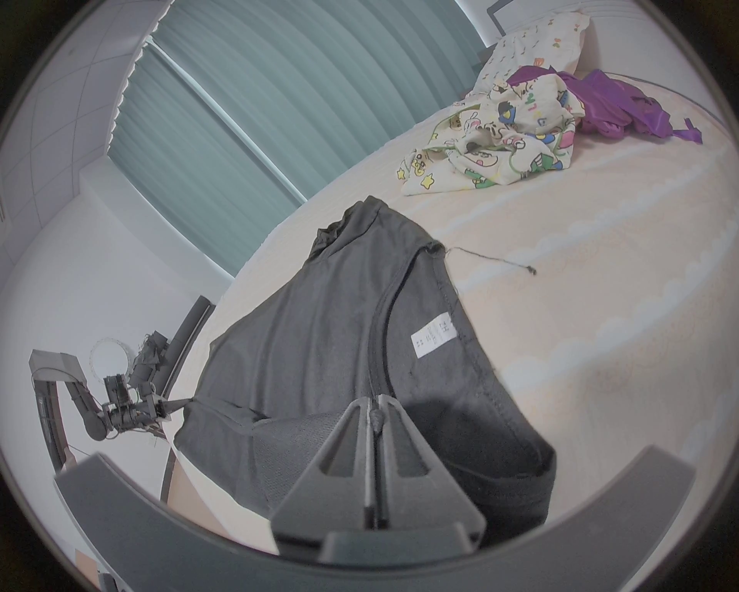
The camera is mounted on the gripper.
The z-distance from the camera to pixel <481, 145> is 19 centimetres.
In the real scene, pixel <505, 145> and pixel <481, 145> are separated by 4 centimetres, point to point.
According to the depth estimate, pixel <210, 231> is 178 centimetres from the camera.
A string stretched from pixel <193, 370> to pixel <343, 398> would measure 76 centimetres.
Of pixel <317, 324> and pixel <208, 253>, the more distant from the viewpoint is pixel <208, 253>.
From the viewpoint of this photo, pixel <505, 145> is 16 centimetres away.
